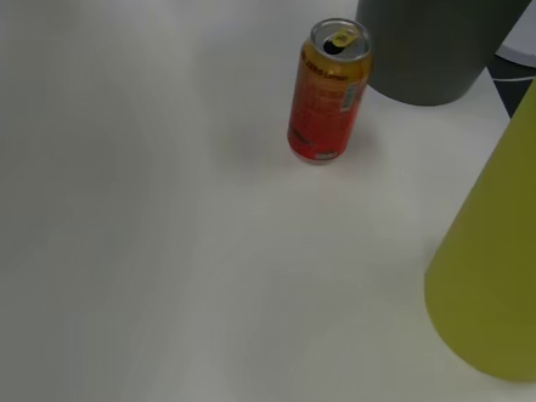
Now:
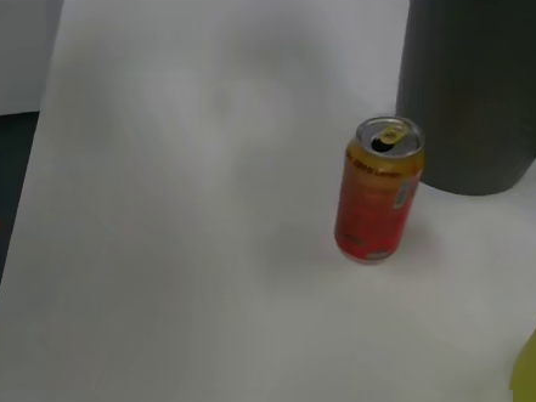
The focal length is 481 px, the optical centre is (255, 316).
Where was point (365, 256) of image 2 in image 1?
[314, 157]
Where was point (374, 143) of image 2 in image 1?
[326, 45]
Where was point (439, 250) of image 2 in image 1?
[382, 156]
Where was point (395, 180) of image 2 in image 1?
[343, 83]
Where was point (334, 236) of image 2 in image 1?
[287, 136]
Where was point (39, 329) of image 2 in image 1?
[6, 213]
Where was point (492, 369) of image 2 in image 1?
[416, 262]
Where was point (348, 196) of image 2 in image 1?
[300, 96]
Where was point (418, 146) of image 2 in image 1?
[366, 50]
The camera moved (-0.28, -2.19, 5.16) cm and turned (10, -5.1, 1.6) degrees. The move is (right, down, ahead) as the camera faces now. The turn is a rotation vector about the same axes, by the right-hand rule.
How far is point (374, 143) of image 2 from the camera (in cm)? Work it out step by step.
Same point in image 1: (326, 45)
Lens distortion: small
Corrected for the turn = (326, 45) rotated by (-10, 5.1, -1.6) degrees = (357, 141)
Shift in x = 357 − 374 = -17 px
Pixels from centre = 357 − 255 = 102 px
Depth = (focal length × move right − pixels from centre × move ahead) / shift = (481 × (-0.28) − 102 × 5.16) / (-17) = (-134.68 − 526.32) / (-17) = -661 / (-17) = 38.9 cm
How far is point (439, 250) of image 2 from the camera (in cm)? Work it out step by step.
Same point in image 1: (382, 156)
Lens distortion: small
Corrected for the turn = (382, 156) rotated by (-10, 5.1, -1.6) degrees = (419, 238)
Shift in x = 419 − 439 = -20 px
Pixels from centre = 419 − 255 = 164 px
Depth = (focal length × move right − pixels from centre × move ahead) / shift = (481 × (-0.28) − 164 × 5.16) / (-20) = (-134.68 − 846.24) / (-20) = -980.92 / (-20) = 49.0 cm
